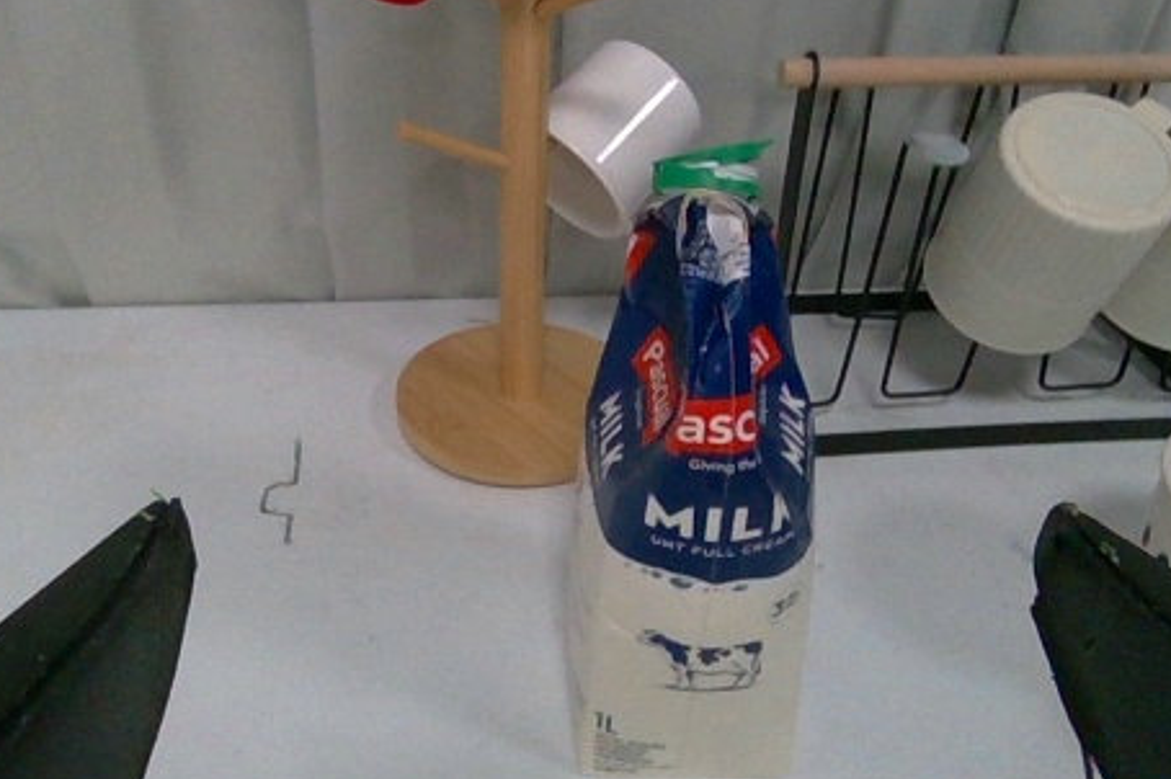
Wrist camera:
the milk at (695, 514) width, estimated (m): 0.07
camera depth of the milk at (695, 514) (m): 0.27
